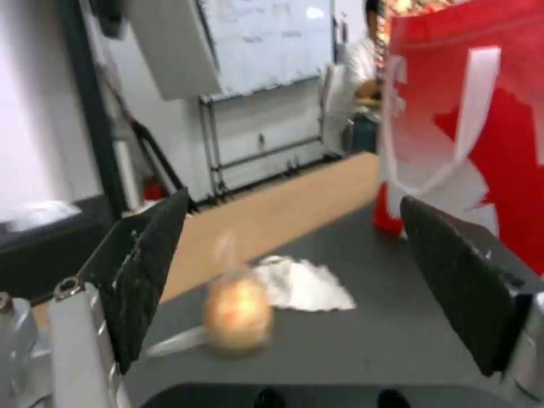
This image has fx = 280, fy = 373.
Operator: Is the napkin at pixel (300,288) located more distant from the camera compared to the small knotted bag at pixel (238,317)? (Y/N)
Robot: Y
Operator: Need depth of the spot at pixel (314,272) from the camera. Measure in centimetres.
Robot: around 42.6 centimetres
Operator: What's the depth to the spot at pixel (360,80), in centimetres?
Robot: around 192.5 centimetres
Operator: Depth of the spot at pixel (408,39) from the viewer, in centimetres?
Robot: around 32.1 centimetres
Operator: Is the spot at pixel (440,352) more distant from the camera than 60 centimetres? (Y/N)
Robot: N
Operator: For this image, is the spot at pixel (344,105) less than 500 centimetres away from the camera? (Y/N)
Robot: Y
